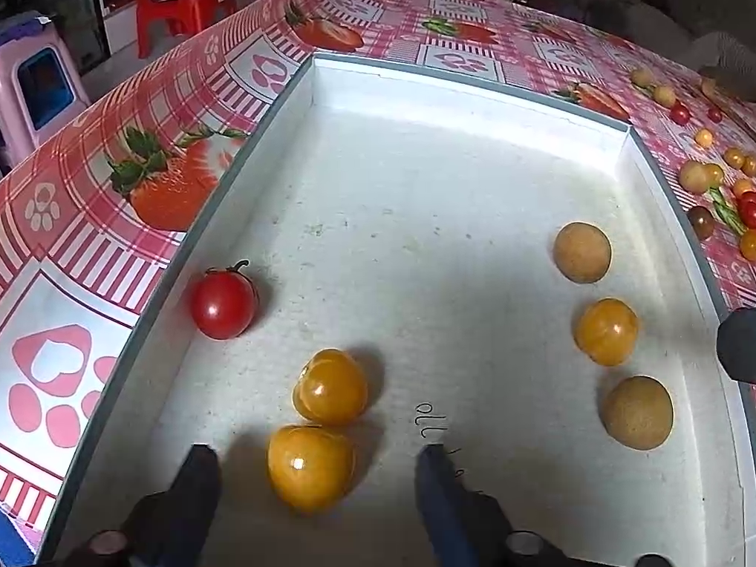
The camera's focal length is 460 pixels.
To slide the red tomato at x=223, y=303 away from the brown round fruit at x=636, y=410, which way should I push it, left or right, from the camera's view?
left
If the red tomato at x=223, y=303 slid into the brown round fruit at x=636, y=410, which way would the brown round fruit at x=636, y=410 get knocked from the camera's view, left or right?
right
